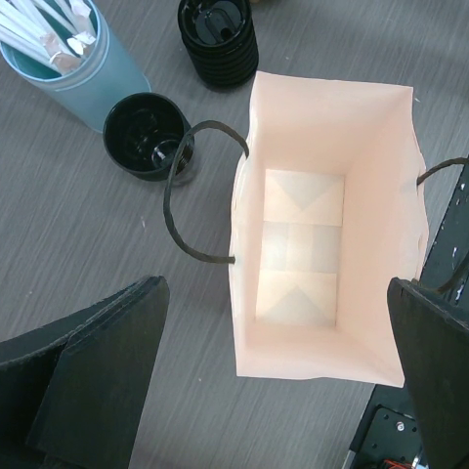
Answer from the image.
The paper bag at <330, 222> is the target. Which way does the black cup at <146, 126> have to move in the image to reach it, right or left? right
To get to the black cup at <146, 126>, does the paper bag at <330, 222> need to travel up or down in the frame? up
